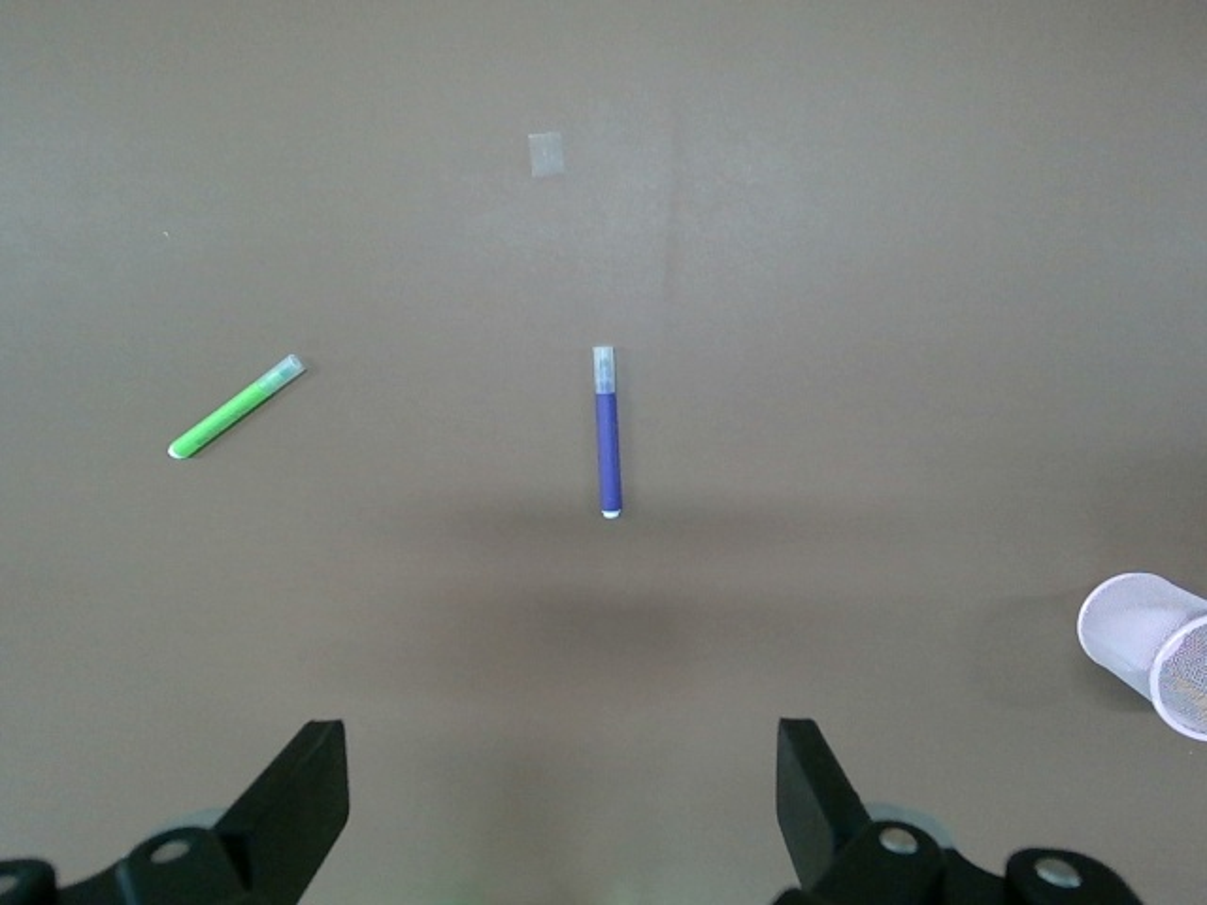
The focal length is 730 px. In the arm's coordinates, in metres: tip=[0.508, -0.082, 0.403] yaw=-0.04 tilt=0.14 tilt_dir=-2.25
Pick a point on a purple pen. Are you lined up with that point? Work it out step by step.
Purple pen: pixel (606, 357)
Spot straight below the gripper: (639, 436)
Error right in the picture: about -0.024 m
Error up in the picture: about 0.061 m
Picture right, in the arm's axes = (cos(yaw), sin(yaw)) = (cos(-0.04), sin(-0.04)) = (0.999, -0.040)
Picture up, in the arm's axes = (-sin(yaw), cos(yaw)) = (0.040, 0.999)
Move = error right * picture right + error up * picture up = -0.024 * (0.999, -0.040) + 0.061 * (0.040, 0.999) = (-0.022, 0.062) m
New position = tip + move = (0.508, -0.082) + (-0.022, 0.062) = (0.486, -0.020) m
Length of the move = sqrt((-0.022)^2 + 0.062^2) = 0.066 m
Lined up (within 0.02 m)? 0.066 >= 0.02, so no
